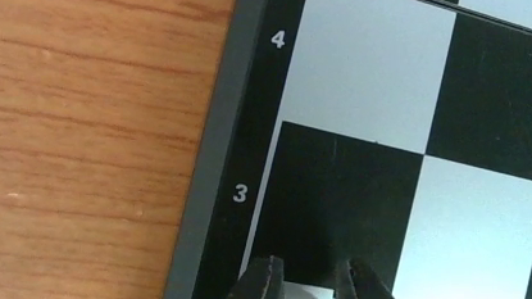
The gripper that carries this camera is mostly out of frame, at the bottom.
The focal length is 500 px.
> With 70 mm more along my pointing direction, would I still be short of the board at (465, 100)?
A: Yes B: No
B: No
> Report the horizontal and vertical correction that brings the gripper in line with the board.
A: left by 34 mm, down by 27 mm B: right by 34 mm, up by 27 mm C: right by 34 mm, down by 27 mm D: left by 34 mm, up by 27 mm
B: right by 34 mm, up by 27 mm
